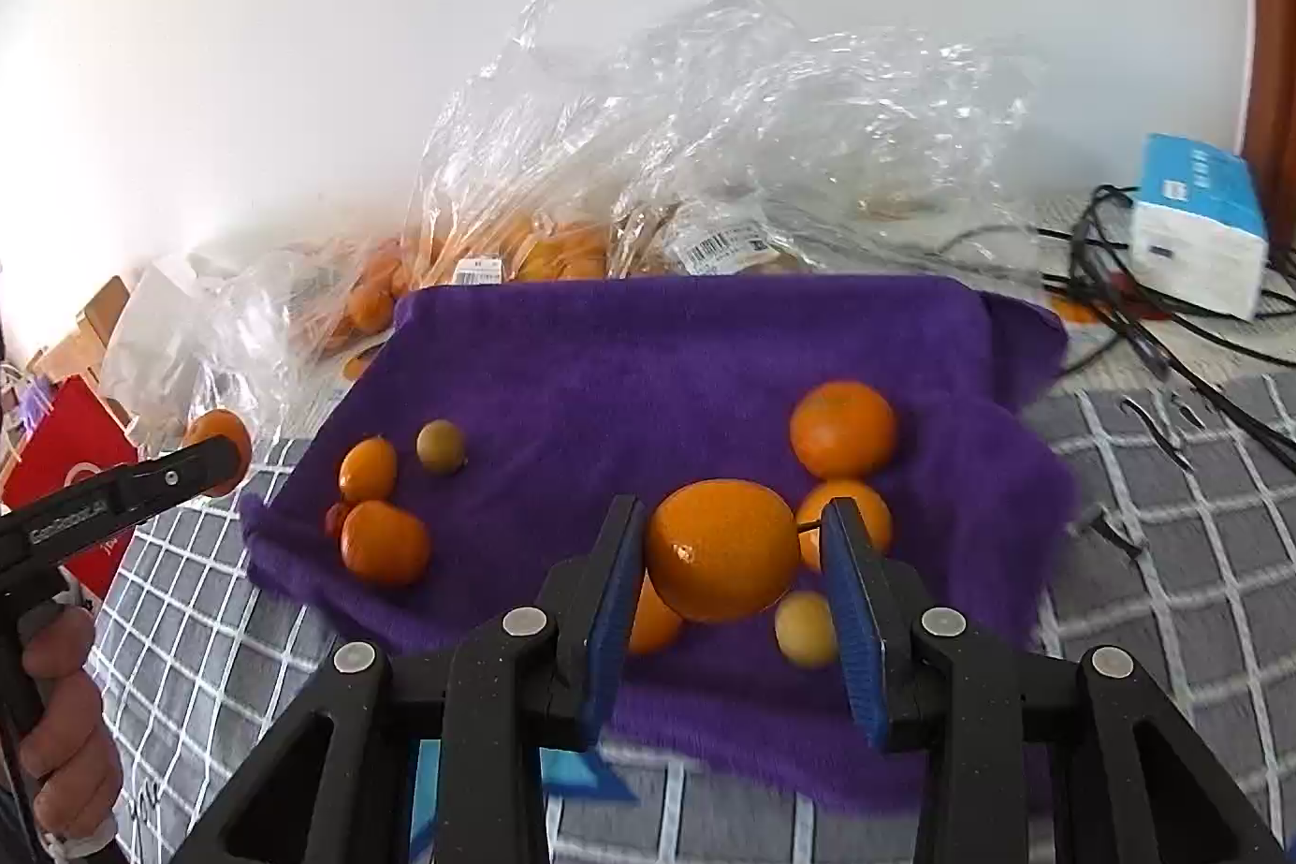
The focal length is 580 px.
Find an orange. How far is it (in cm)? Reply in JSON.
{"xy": [720, 546], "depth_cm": 10.7}
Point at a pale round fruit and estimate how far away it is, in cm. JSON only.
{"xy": [803, 618], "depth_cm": 16.9}
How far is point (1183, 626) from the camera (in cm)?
14.3
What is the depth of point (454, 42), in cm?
35.7
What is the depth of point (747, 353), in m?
0.29
